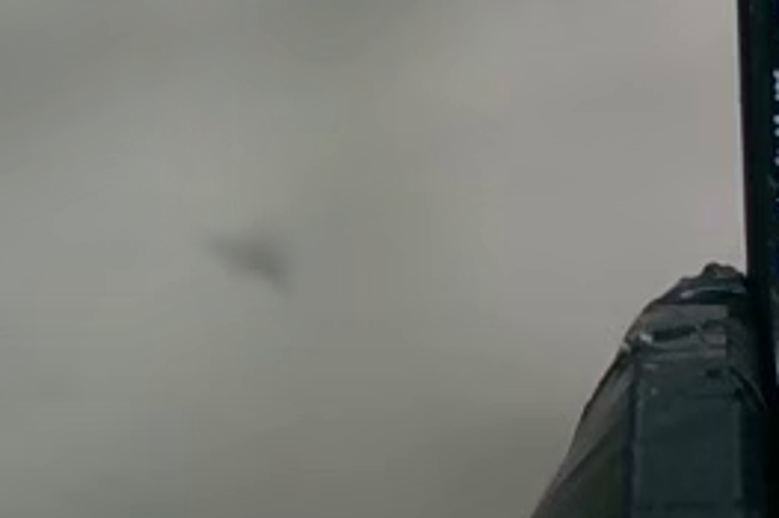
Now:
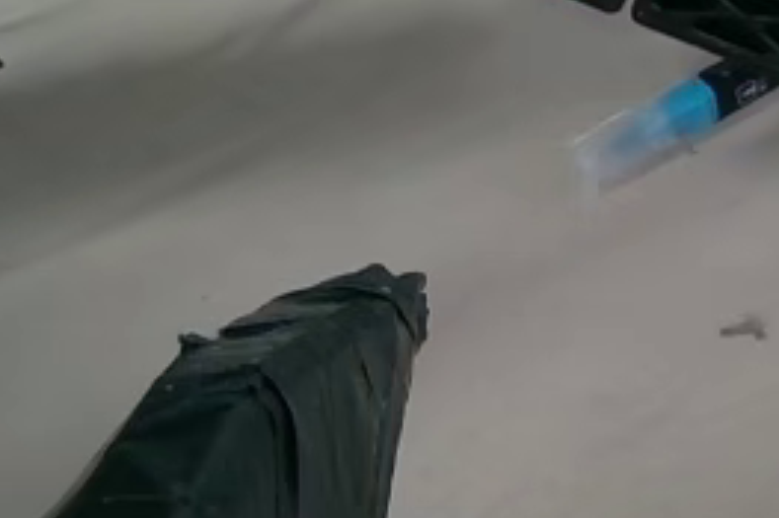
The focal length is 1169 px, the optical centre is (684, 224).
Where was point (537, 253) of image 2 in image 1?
[21, 61]
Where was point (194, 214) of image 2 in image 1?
out of view
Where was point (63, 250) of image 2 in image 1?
out of view
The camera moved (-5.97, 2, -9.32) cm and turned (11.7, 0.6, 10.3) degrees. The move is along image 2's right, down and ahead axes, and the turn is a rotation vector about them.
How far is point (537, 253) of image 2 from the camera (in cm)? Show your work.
In image 1: (21, 61)
Lens distortion: too large to triangulate
Depth by eye ≈ 24.7 cm
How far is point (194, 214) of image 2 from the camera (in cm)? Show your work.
In image 1: out of view, so can't triangulate
Depth by eye ≈ 27.6 cm
